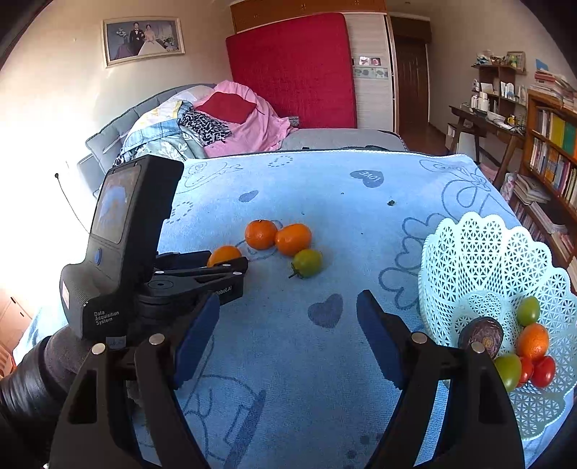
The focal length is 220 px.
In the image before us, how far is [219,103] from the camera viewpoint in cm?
158.7

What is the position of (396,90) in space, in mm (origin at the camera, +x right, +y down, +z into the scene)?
(1617, -2126, 2411)

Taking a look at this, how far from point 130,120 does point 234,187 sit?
5.698 ft

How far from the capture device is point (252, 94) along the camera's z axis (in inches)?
72.27

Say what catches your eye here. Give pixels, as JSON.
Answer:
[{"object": "pale green lattice basket", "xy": [480, 253]}]

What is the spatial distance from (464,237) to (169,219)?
429 millimetres

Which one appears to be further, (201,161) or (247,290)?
(201,161)

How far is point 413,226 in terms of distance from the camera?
0.835ft

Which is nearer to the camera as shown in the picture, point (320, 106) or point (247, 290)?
point (247, 290)

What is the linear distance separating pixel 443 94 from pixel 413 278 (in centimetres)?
457.1

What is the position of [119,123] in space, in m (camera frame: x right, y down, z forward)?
(-1.338, -0.913, 1.236)

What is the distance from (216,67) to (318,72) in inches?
56.28

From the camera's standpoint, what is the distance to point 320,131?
201.6 centimetres

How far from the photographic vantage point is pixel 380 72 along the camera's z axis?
2.314 m

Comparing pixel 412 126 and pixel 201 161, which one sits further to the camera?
pixel 412 126

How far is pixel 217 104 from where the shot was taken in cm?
157.8

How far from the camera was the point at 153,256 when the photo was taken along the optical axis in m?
0.116

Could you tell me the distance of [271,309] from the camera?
0.203m
